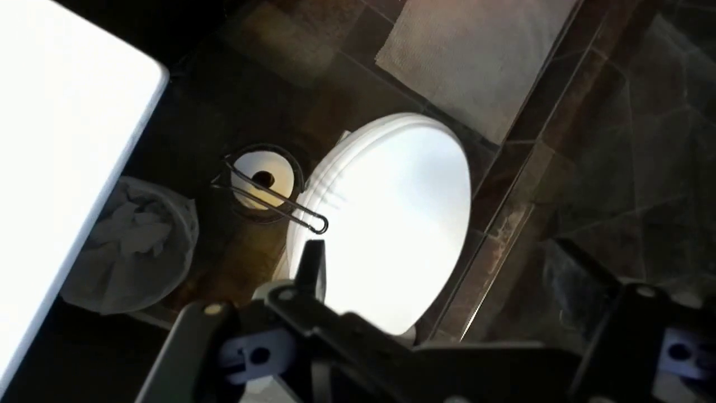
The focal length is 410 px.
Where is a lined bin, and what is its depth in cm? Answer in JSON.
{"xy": [134, 252], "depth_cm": 97.2}
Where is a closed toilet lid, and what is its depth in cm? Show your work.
Location: (403, 224)
Endpoints: (310, 178), (460, 252)
Size in pixels = √((460 - 310)² + (252 - 178)²) = 167 px
Actual size ≈ 36.0 cm
Depth = focal length × actual size / size in pixels = 410 × 36.0 / 167 = 88.4 cm
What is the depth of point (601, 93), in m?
1.184
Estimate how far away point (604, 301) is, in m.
0.125
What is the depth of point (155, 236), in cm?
99.3
